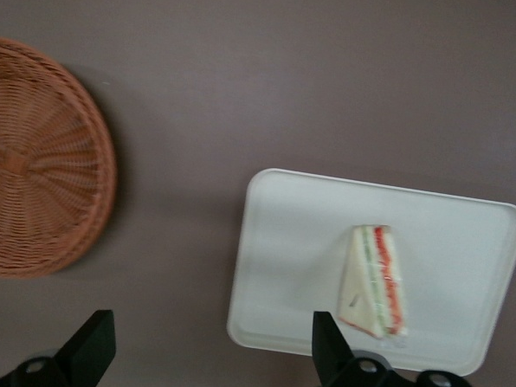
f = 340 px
<question>How do I get my jaws over to the reddish-brown wicker basket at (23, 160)? Need all three directions. I need it in metres. A rough figure will do.</question>
<answer>0.28 to the left, 0.07 up and 0.30 forward</answer>
<question>How far across, left or right, is the cream tray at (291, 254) from the jaws in metres? A rough figure will do.</question>
<answer>0.08 to the right</answer>
<question>What's the z-distance of the cream tray from the camera in metres? A rough figure will do. Number only.</question>
<answer>0.47</answer>
<question>Determine if the end effector, advanced 0.4 m along its pointing direction, would still be short of the sandwich.</question>
<answer>No</answer>
<question>Would you say the sandwich is left or right of the gripper?</question>
<answer>right</answer>
